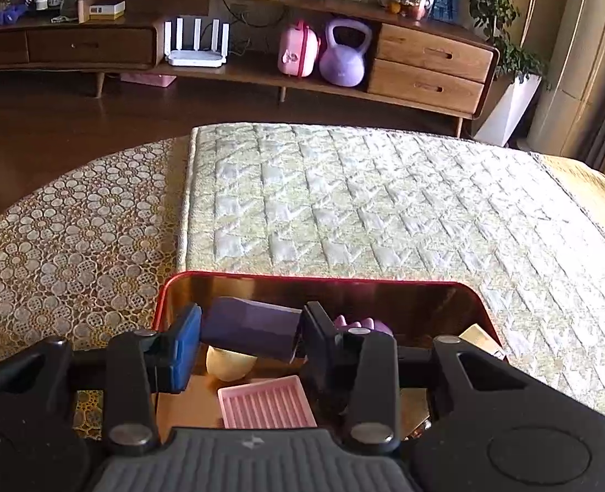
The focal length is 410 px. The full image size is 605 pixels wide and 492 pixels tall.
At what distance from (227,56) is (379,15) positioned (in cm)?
65.9

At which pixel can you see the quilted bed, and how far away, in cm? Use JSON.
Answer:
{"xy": [366, 200], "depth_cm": 39.6}

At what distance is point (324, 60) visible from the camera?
1.488 metres

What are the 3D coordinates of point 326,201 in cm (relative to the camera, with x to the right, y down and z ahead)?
(2.2, -4.1, 38.1)

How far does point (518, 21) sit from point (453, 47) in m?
0.440

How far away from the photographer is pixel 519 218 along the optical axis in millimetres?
429

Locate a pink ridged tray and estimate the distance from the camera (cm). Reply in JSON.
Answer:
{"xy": [267, 403], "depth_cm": 19.2}

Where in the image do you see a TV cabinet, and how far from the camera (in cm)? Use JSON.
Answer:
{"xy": [201, 40], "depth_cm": 151.9}

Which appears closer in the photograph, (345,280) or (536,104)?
(345,280)

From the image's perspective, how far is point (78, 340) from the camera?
0.759 feet

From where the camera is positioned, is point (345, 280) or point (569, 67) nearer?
point (345, 280)

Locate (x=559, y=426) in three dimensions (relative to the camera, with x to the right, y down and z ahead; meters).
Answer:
(0.047, 0.033, 0.058)

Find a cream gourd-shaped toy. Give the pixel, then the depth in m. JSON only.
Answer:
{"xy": [230, 364], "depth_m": 0.210}

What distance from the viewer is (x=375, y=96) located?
153.3 cm

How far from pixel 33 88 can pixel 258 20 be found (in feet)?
3.560

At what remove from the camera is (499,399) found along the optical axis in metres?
0.069

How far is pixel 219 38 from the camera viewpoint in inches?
59.99

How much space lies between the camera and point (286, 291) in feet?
0.729

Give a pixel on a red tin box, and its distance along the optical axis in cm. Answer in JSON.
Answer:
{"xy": [311, 285], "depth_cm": 22.2}

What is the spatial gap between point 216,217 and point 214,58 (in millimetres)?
1414

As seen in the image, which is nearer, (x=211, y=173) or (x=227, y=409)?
(x=227, y=409)

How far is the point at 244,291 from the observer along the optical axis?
219mm

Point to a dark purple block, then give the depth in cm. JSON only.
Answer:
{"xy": [251, 326], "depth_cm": 14.9}
